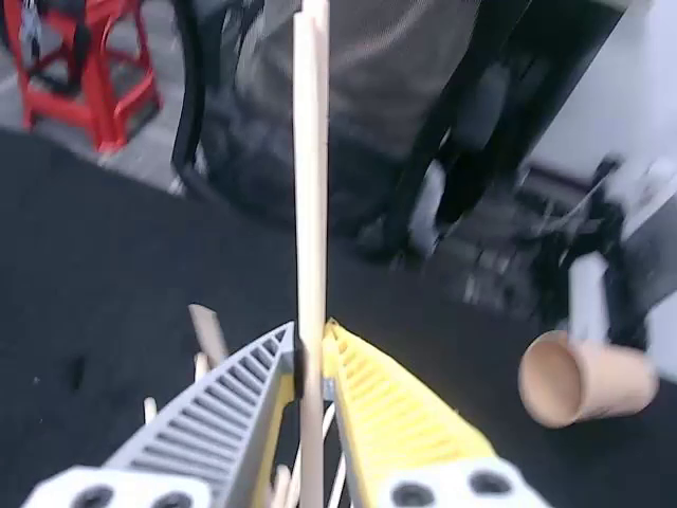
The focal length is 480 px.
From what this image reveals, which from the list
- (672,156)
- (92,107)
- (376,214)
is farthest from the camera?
(92,107)

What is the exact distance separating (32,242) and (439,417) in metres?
0.46

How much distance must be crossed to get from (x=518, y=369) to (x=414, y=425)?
42.4 centimetres

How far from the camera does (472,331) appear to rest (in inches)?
19.09

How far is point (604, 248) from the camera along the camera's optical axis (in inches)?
52.05

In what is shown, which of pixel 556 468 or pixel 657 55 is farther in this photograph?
pixel 657 55

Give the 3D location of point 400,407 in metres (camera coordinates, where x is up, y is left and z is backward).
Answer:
(-0.032, -0.015, -0.096)

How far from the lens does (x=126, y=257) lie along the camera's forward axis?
0.46 m

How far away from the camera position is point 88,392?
14.87 inches

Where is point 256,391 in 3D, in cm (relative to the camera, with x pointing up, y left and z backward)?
(-3.1, 1.5, -10.3)

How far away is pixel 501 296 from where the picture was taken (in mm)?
1495

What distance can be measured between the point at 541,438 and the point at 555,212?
1339mm

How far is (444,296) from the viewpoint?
504 millimetres

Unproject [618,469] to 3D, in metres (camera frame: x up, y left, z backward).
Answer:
(-0.198, -0.260, -0.429)

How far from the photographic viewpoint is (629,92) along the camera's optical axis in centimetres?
130.9

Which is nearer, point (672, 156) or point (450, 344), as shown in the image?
point (450, 344)

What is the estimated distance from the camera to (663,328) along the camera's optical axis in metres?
1.03

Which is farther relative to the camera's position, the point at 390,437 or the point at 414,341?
the point at 414,341

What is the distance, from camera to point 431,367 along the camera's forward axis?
452 millimetres

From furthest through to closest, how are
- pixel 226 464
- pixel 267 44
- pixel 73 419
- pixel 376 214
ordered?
1. pixel 376 214
2. pixel 267 44
3. pixel 73 419
4. pixel 226 464

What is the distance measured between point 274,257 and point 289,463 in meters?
0.20

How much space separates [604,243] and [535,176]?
0.36 metres

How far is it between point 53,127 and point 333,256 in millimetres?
1583
